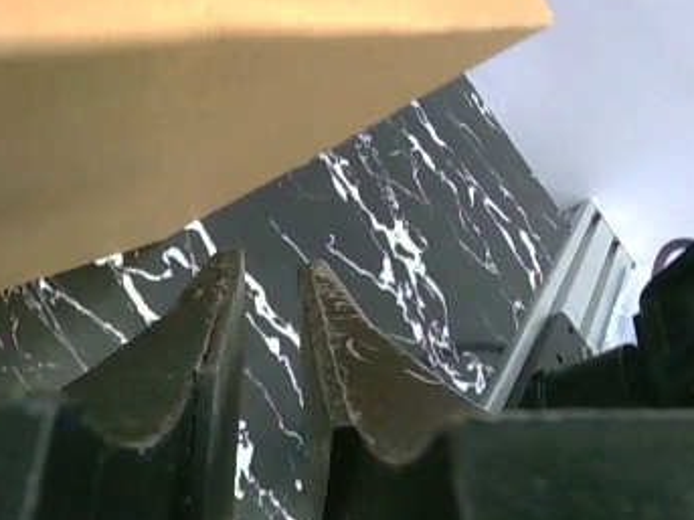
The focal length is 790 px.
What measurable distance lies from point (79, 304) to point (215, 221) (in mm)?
89

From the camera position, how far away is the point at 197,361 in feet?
0.311

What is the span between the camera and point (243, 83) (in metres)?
0.145

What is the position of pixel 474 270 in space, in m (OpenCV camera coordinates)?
(0.081, 0.005, 0.521)

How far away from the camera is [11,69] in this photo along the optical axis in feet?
0.306

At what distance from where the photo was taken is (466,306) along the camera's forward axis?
492 millimetres

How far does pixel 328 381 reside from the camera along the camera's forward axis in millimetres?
90

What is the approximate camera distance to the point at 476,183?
58.4cm

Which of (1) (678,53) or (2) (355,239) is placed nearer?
(2) (355,239)

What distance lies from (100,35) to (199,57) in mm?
25

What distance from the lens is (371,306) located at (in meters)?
0.419

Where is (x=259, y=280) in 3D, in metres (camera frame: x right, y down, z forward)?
(-0.040, 0.009, 0.364)

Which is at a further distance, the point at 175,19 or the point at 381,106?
the point at 381,106

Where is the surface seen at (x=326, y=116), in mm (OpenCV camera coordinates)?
(-5, -38, 207)

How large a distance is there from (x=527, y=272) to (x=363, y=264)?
18.8cm

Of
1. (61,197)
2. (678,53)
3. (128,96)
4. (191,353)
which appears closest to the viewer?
(191,353)

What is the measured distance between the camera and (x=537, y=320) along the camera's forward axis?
55.3 cm

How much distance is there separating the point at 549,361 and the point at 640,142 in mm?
277

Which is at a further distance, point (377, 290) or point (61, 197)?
point (377, 290)

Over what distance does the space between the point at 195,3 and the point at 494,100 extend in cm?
61.0

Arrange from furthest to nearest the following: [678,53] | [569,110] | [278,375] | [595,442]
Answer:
1. [569,110]
2. [678,53]
3. [278,375]
4. [595,442]

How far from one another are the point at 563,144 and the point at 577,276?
14.5 centimetres

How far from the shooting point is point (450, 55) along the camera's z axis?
195mm
